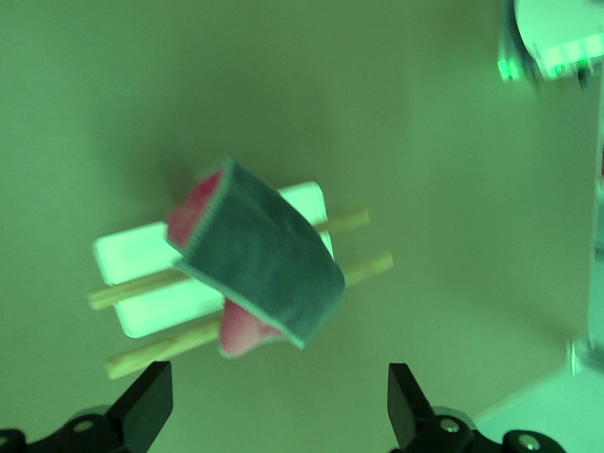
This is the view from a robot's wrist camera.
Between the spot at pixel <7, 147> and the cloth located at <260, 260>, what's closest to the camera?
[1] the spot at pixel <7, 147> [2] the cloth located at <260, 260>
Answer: [2]
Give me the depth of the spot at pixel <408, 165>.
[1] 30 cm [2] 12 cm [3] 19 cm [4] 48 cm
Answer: [4]
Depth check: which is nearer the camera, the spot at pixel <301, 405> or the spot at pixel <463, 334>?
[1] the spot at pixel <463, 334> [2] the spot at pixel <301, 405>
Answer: [2]
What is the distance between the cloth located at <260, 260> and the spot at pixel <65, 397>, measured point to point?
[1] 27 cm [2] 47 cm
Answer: [1]
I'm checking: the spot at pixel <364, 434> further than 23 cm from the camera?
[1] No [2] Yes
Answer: [2]
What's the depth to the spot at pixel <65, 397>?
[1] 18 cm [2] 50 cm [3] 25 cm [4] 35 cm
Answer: [4]
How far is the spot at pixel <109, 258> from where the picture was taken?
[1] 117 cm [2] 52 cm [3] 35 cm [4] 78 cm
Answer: [3]
